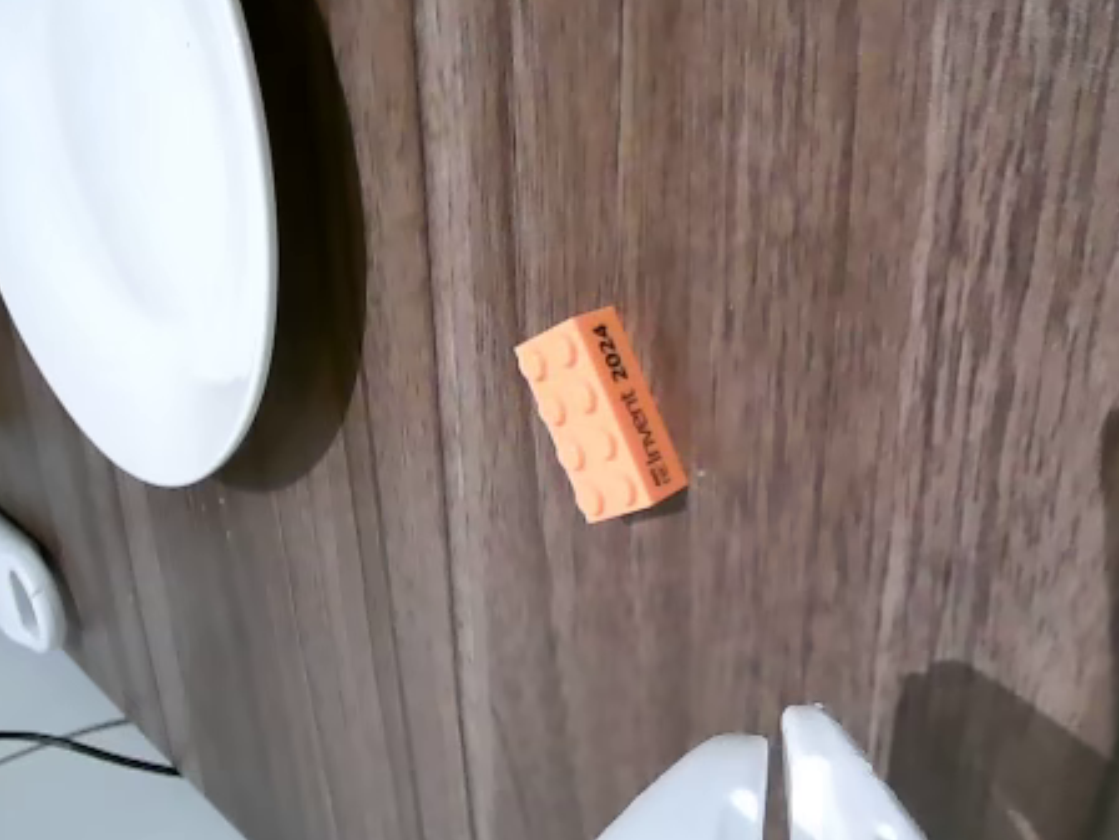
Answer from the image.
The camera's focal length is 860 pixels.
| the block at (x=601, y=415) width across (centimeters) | 2.0 |
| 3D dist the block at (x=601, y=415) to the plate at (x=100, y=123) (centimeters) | 19.8 |
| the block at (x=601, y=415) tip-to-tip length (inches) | 1.4 |
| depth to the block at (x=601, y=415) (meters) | 0.152 |
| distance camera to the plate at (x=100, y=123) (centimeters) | 24.8 |
